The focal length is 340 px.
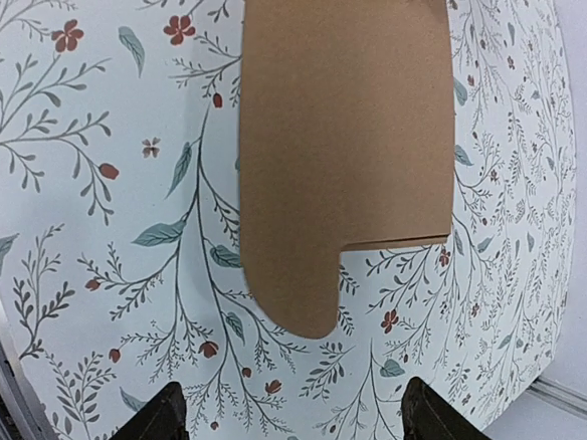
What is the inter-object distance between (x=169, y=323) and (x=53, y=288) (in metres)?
0.069

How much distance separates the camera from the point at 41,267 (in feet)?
0.481

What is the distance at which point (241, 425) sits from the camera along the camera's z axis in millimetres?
209

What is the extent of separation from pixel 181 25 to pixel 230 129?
0.068 m

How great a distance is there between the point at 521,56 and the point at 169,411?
46.5cm

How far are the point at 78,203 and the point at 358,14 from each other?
0.583 ft

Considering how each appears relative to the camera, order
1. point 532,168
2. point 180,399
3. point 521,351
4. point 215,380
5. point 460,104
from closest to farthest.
point 180,399 < point 215,380 < point 460,104 < point 532,168 < point 521,351

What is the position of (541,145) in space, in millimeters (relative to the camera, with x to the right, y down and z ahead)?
(316, -96, 353)

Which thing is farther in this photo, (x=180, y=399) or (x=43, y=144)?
(x=43, y=144)

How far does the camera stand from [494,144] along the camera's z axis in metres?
0.298

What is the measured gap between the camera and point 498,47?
29.5cm

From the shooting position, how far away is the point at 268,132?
0.602 ft

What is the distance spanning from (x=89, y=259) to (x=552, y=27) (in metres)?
0.641

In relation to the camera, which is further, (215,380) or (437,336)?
(437,336)

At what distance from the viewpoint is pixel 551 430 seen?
398mm

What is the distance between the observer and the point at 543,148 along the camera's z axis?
35.6cm

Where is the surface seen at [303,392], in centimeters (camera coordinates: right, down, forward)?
(0.7, 12.5, 22.8)

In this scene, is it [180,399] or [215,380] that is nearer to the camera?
[180,399]

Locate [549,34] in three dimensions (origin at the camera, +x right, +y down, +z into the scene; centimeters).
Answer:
(38.5, -27.9, 36.3)

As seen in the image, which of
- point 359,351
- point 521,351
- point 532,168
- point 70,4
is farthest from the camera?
point 521,351

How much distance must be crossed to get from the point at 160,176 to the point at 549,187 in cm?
46.2

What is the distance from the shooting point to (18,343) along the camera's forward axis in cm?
14.1

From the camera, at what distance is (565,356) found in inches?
18.33
